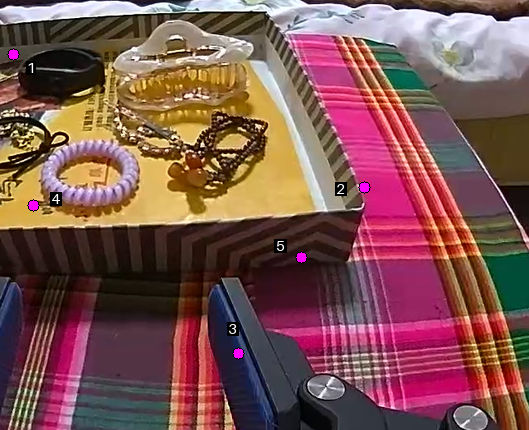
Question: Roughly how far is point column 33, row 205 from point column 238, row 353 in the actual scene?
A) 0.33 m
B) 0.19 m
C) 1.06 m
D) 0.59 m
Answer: B

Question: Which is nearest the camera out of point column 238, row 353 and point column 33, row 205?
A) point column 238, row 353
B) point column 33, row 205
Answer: A

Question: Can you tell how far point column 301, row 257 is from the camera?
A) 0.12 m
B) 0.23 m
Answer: B

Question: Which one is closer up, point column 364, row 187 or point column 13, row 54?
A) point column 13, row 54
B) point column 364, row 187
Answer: B

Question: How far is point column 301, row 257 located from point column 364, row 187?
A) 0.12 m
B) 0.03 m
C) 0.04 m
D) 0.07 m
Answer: D

